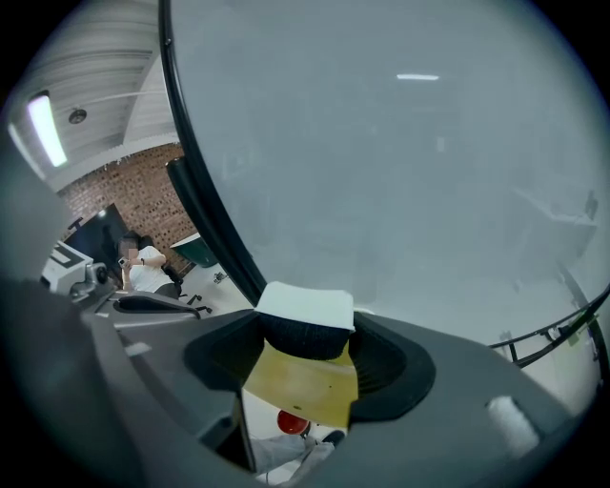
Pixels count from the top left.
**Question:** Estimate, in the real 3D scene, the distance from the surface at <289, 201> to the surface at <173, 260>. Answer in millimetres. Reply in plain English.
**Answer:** The vector from the surface at <289, 201> to the surface at <173, 260> has a length of 2977 mm.

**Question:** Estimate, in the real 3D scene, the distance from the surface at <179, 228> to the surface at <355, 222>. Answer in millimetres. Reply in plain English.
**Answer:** The vector from the surface at <179, 228> to the surface at <355, 222> has a length of 3121 mm.

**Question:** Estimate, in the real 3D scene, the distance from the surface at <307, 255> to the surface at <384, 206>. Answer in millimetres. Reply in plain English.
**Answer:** The vector from the surface at <307, 255> to the surface at <384, 206> has a length of 72 mm.

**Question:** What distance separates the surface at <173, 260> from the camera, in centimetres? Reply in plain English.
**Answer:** The estimated depth of the surface at <173, 260> from the camera is 197.3 cm.

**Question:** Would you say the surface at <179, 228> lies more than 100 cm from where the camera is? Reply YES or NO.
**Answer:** YES

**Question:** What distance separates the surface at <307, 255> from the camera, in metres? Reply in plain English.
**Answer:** The surface at <307, 255> sits 0.124 m from the camera.

